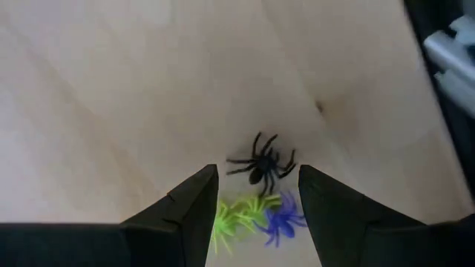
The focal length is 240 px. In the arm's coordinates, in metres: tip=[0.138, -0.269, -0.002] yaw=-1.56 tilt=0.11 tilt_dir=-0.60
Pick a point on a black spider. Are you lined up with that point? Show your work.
Black spider: at (263, 162)
Going straight down, the gripper lands at: (257, 167)
Gap right in the picture ≈ 0.002 m
Gap up in the picture ≈ 0.002 m
Picture right, in the arm's axes = (cos(yaw), sin(yaw)) = (cos(-1.56), sin(-1.56)) = (0.011, -1.000)
Picture up, in the arm's axes = (-sin(yaw), cos(yaw)) = (1.000, 0.011)
Move = gap right × picture right + gap up × picture up = 0.002 × (0.011, -1.000) + 0.002 × (1.000, 0.011) = (0.002, -0.002) m
New position = tip + move = (0.138, -0.269) + (0.002, -0.002) = (0.140, -0.271) m
Length of the move = √(0.002² + (-0.002)²) = 0.003 m
Lined up (within 0.02 m)? 0.003 < 0.02, so yes
